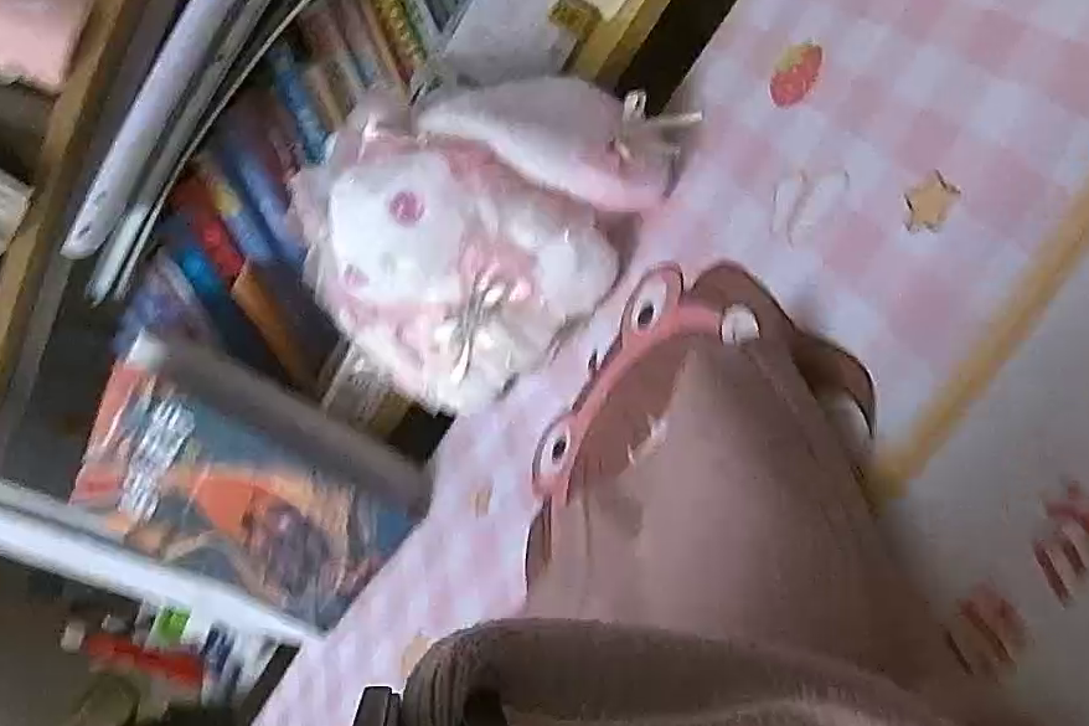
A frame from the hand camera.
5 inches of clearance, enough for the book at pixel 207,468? no
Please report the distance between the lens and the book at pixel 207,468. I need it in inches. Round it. 25 inches
